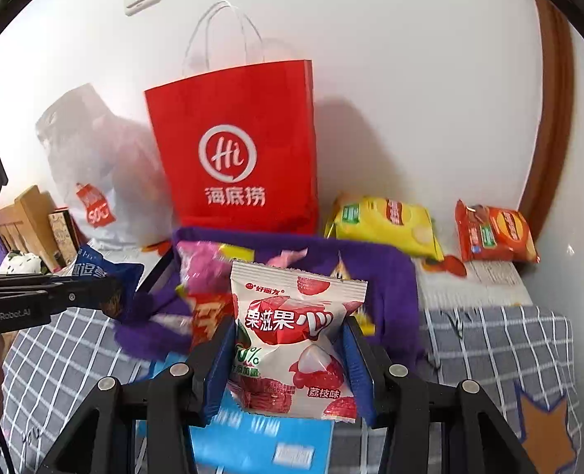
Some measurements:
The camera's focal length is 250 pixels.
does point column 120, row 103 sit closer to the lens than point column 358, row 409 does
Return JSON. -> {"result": false}
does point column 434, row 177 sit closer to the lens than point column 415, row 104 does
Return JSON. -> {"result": false}
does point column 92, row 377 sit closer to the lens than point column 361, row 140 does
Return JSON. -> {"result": true}
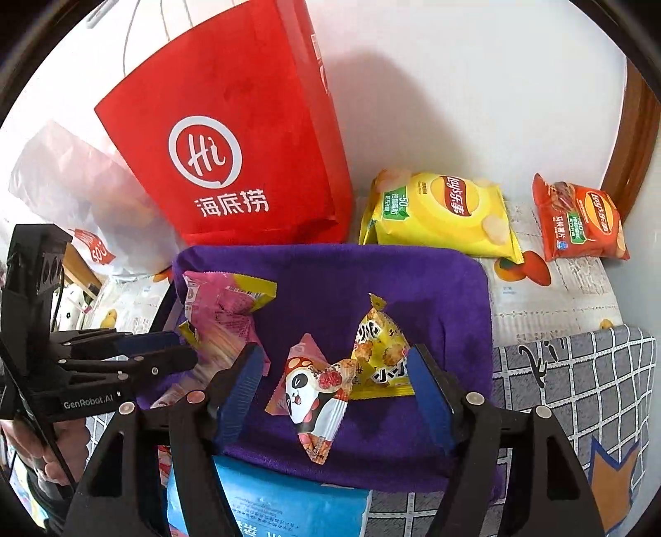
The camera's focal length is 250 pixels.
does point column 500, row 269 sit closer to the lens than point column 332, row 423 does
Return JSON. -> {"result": false}
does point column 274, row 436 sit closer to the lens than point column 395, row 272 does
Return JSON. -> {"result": true}
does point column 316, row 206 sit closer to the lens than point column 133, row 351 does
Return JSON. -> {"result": false}
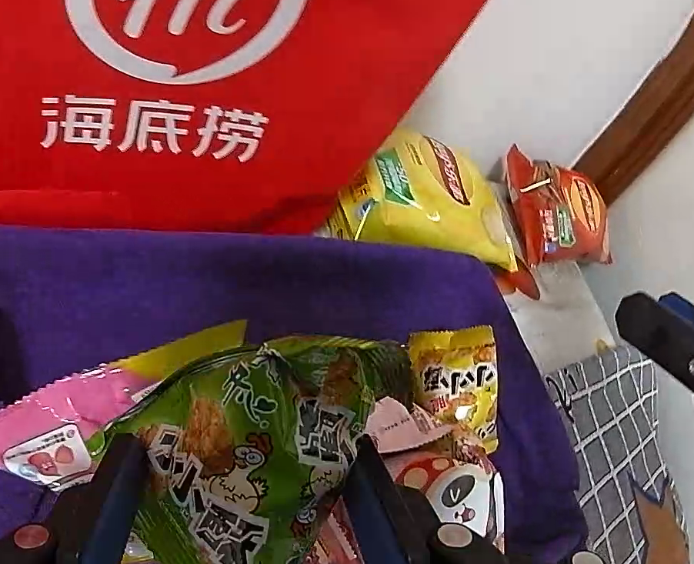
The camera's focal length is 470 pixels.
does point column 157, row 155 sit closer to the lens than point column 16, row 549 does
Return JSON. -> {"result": false}
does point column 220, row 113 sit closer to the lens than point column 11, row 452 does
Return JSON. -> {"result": false}
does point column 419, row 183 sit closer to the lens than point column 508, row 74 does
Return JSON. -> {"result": true}
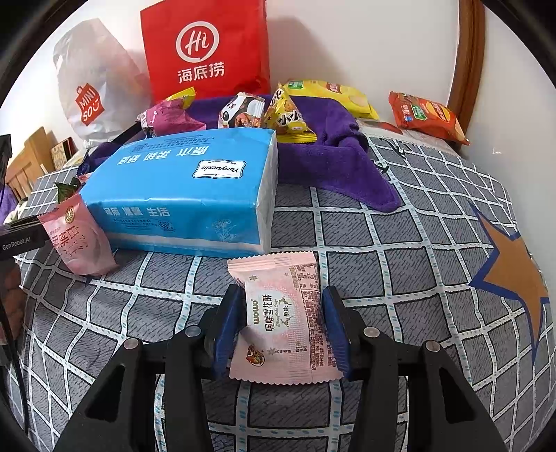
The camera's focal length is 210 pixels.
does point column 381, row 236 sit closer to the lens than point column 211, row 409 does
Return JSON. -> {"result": false}
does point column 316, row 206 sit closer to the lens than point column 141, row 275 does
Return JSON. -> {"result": false}
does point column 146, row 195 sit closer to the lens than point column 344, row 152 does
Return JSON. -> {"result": true}
